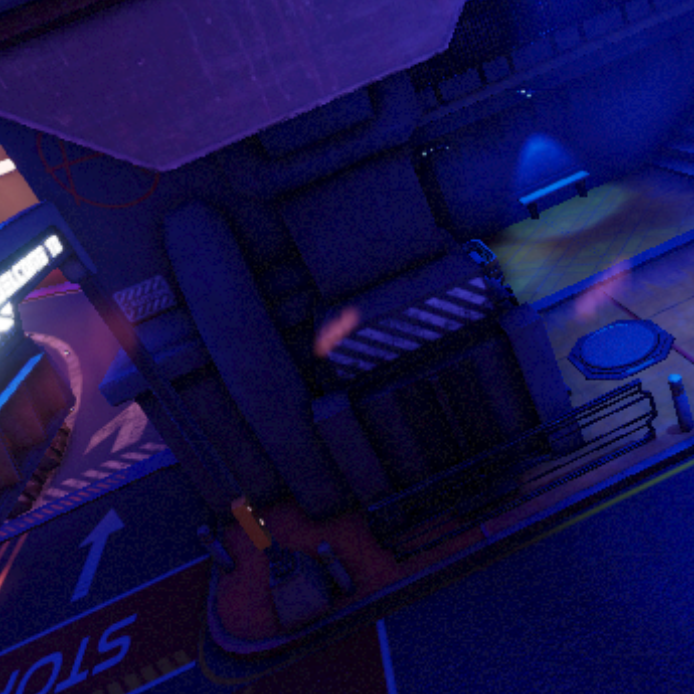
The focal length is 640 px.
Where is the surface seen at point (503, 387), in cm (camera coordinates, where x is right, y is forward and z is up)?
(271, 1067, -66)

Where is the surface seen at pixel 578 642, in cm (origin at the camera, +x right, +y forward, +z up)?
(312, 839, -392)

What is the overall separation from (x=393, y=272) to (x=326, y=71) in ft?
14.5

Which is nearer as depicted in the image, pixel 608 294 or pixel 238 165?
pixel 238 165

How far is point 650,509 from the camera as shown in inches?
375

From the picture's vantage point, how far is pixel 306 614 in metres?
10.7

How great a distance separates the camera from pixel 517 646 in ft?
28.8

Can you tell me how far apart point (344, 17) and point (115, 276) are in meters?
7.51

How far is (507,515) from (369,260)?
15.8 ft

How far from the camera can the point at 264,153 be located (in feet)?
30.5

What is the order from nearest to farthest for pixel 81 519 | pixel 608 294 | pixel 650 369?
pixel 650 369 → pixel 608 294 → pixel 81 519

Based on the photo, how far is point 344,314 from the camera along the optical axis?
10539 mm

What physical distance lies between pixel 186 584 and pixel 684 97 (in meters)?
20.5

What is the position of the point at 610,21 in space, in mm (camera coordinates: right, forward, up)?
(8370, 18814, 10364)

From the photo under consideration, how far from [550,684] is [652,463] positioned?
3.86 metres

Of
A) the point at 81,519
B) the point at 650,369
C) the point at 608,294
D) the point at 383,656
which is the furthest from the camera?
the point at 81,519

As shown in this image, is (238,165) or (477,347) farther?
(477,347)

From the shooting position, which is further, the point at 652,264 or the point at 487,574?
the point at 652,264

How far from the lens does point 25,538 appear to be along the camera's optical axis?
59.3 feet

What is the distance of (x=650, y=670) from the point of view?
7.63 meters

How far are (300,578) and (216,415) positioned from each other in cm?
385

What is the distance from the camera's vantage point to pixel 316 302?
11.7 meters

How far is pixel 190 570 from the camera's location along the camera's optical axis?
45.1 ft
